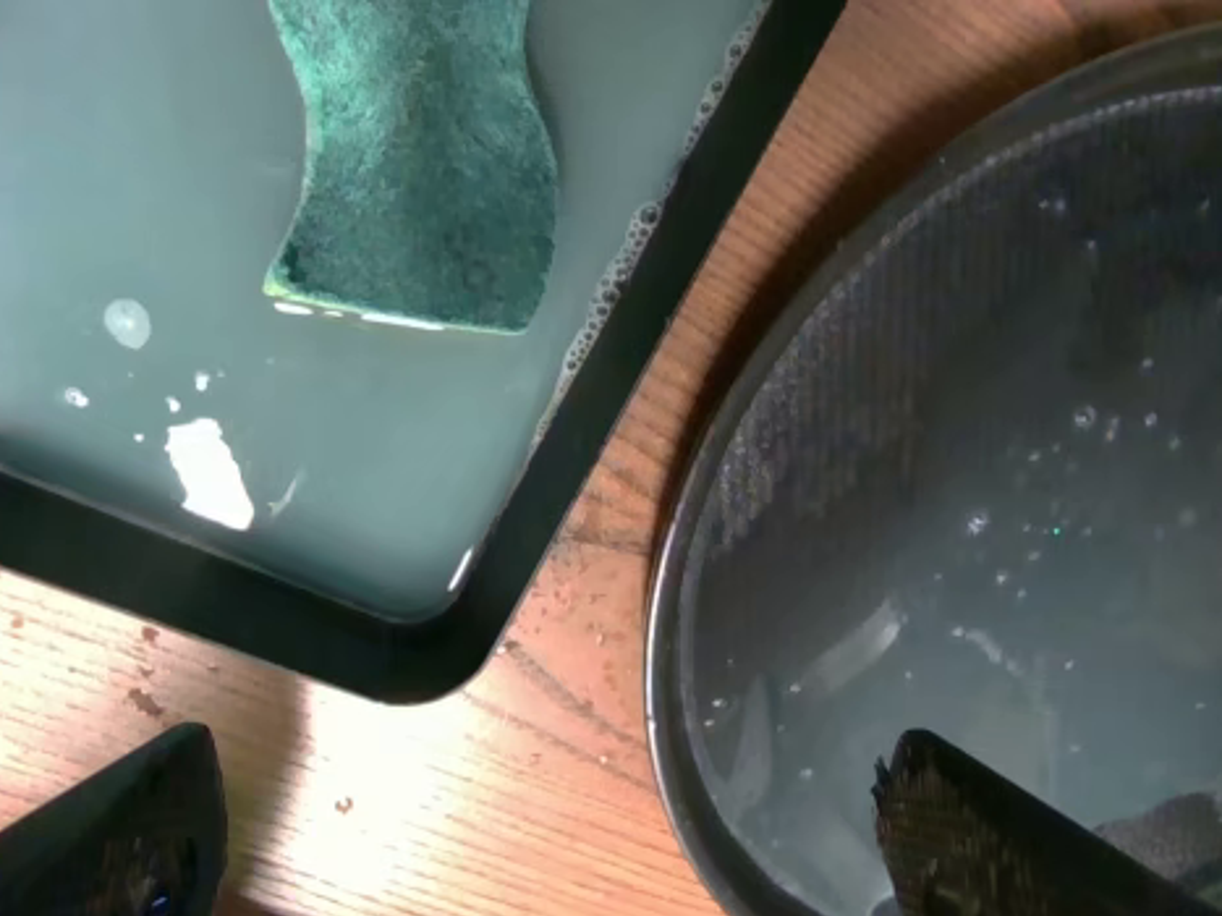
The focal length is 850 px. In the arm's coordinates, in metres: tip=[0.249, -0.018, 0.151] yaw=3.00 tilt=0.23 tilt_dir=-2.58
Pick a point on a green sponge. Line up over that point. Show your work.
Green sponge: at (422, 231)
Going straight down, the gripper lands at: (456, 425)
Gap right in the image: about -0.009 m
Gap up in the image: about 0.054 m
Image right, in the arm's axes = (cos(yaw), sin(yaw)) = (cos(3.00), sin(3.00)) = (-0.990, 0.141)
Image up, in the arm's axes = (-sin(yaw), cos(yaw)) = (-0.141, -0.990)
Move = gap right * image right + gap up * image up = -0.009 * (-0.990, 0.141) + 0.054 * (-0.141, -0.990) = (0.001, -0.055) m
New position = tip + move = (0.249, -0.018) + (0.001, -0.055) = (0.250, -0.073) m
Distance to move = sqrt(0.001^2 + (-0.055)^2) = 0.055 m
Lined up before the move (within 0.02 m)? 0.055 >= 0.02, so no
